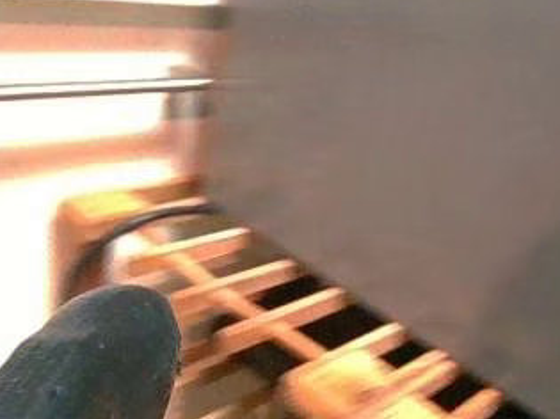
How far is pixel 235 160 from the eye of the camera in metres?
0.483

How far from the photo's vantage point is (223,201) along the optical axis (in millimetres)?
500

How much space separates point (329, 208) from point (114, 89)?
149 mm

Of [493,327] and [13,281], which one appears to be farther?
[13,281]

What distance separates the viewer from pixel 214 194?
1.658 feet

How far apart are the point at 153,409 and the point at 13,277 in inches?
16.52

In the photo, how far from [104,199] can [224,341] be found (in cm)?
14.9

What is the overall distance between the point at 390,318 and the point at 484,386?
0.066 metres

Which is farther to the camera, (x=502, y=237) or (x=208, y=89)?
(x=208, y=89)

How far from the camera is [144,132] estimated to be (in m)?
0.499

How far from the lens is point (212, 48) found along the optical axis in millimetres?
489

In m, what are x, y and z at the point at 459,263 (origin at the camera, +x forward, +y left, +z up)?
(0.380, -0.095, -0.029)

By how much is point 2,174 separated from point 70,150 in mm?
43

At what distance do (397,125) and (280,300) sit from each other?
0.137 meters

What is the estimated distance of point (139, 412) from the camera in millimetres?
85

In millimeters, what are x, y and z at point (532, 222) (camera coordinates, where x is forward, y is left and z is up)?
(347, -123, -6)

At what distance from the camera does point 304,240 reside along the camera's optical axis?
0.454 metres

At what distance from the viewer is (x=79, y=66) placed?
17.36 inches

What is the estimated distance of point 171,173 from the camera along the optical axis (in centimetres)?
53.1

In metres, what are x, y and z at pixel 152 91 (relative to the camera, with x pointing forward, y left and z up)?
(0.474, 0.080, 0.074)
